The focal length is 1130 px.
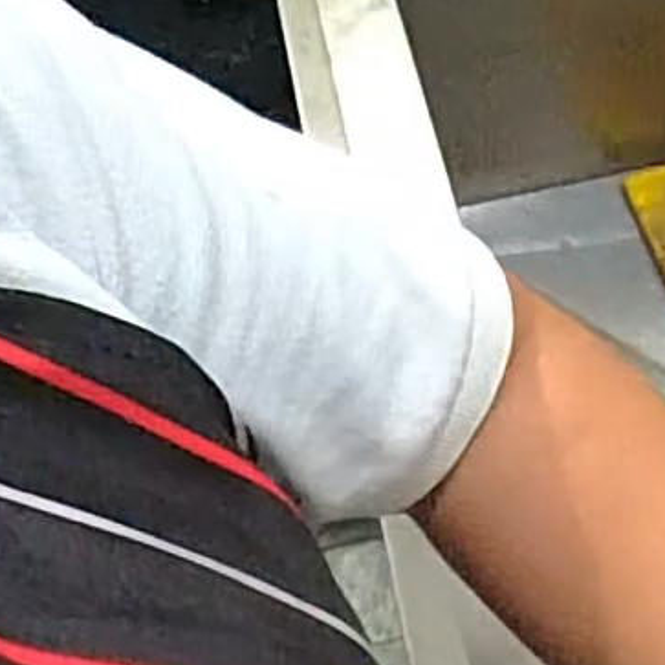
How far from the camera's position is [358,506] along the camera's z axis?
11.35 inches

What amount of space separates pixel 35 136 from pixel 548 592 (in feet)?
0.564

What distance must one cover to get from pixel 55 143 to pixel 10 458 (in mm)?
63

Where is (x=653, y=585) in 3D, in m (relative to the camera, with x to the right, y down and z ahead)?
(0.077, 0.060, 0.270)

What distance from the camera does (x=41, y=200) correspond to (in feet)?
0.676

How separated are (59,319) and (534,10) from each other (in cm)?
73.4

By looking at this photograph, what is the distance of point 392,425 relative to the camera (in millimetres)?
276

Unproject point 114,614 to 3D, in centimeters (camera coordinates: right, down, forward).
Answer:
(-3.5, 4.5, 18.5)

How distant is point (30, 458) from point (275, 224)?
9.0 centimetres

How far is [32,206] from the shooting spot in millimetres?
204

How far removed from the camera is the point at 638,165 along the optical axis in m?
1.012

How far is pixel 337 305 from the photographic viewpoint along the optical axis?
259 millimetres

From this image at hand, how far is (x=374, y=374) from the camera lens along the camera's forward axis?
270 mm

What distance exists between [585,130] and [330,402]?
30.24 inches

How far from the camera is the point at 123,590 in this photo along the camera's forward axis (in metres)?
0.188

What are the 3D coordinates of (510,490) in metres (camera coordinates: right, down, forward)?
(0.047, 0.041, 0.297)

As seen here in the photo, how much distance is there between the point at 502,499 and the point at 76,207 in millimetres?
145

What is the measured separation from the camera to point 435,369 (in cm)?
27.8
